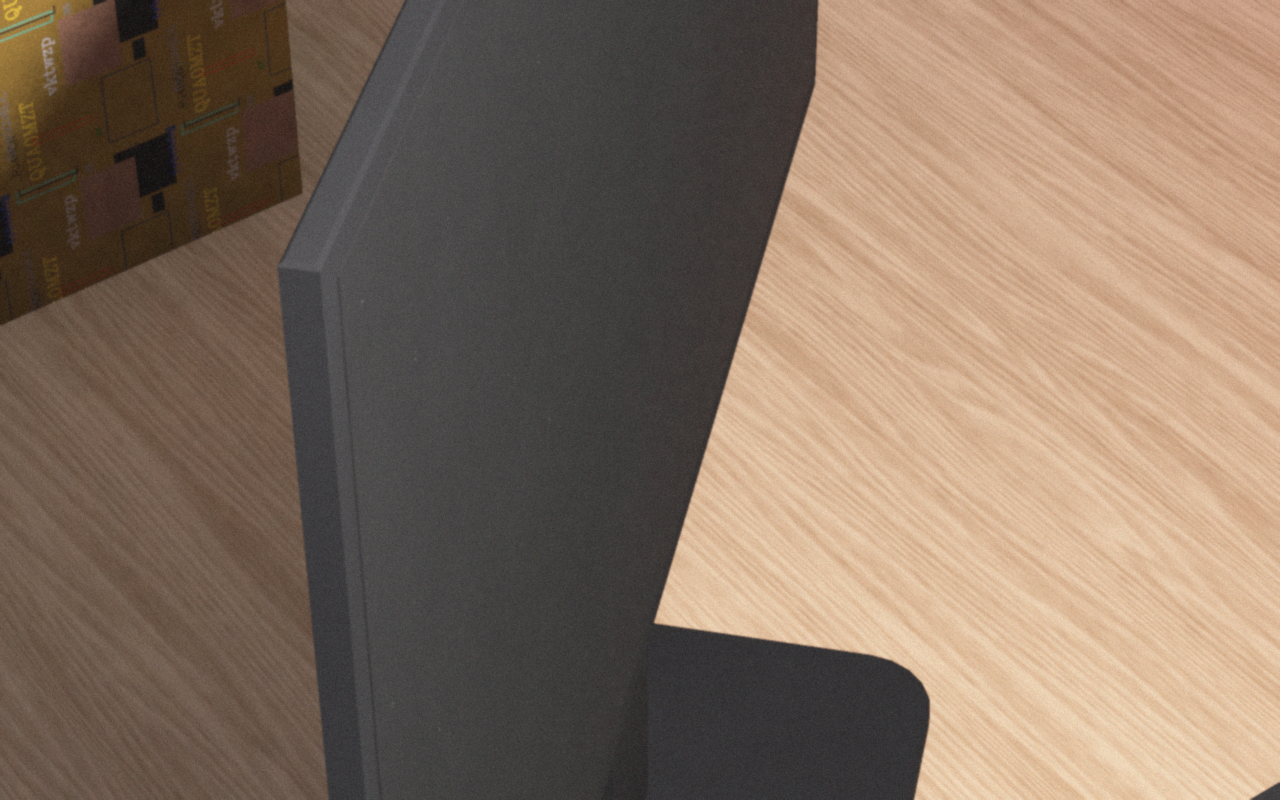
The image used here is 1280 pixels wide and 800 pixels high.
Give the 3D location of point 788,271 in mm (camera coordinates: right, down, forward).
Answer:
(62, -54, 1382)

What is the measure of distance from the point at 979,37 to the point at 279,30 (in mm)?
338

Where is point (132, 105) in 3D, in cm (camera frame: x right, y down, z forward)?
(-20.6, -11.9, 133.8)

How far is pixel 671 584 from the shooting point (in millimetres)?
1238

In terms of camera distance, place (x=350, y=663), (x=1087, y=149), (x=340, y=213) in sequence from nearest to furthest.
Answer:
1. (x=340, y=213)
2. (x=350, y=663)
3. (x=1087, y=149)

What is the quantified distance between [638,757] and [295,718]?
14.3cm

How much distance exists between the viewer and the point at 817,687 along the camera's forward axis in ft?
3.881

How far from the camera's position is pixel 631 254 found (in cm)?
91.0

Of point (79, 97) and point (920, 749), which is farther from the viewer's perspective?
point (79, 97)

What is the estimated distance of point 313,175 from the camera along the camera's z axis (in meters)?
1.435

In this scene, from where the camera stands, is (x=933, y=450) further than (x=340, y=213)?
Yes

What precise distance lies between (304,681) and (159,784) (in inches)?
2.72

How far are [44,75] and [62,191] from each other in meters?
0.057

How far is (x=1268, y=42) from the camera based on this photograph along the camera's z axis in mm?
1509

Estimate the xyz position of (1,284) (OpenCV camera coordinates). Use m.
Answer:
(-0.260, -0.047, 1.345)

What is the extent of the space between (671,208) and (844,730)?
27.1cm

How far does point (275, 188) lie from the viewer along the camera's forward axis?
1.412 metres

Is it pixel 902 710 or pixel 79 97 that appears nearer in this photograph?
pixel 902 710

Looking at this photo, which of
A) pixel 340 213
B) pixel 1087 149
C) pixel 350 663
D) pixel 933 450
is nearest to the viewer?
pixel 340 213

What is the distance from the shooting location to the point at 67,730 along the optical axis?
3.879 feet

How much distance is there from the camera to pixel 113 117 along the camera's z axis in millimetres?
1335

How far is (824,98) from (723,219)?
1.358ft

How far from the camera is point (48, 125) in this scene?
1.316 m
